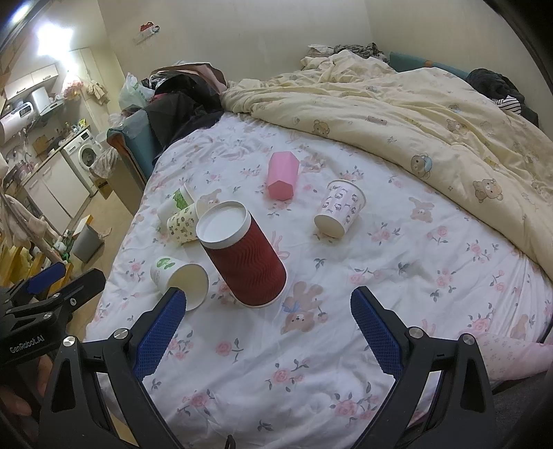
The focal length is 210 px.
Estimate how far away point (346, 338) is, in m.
0.212
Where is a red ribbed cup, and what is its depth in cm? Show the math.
Position in the image: (247, 256)
Edges: (217, 270), (267, 239)
Size in the image = √((267 - 217)² + (270 - 239)²) = 59 px
Actual size ≈ 6.6 cm
Distance = focal length × actual size / size in the image = 210 × 6.6 / 59 = 23.5 cm
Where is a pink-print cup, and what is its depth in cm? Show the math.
Position in the image: (340, 209)
Edges: (322, 200), (356, 217)
Size in the image = √((356 - 322)² + (217 - 200)²) = 38 px
Actual size ≈ 5.8 cm
Distance = focal length × actual size / size in the image = 210 × 5.8 / 38 = 32.1 cm
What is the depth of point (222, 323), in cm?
26.8
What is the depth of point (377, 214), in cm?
32.8
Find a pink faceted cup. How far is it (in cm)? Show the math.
Position in the image: (282, 176)
Edges: (267, 173), (297, 178)
Size in the image = √((297 - 267)² + (178 - 173)²) = 30 px
Actual size ≈ 6.1 cm
Distance = focal length × actual size / size in the image = 210 × 6.1 / 30 = 42.7 cm
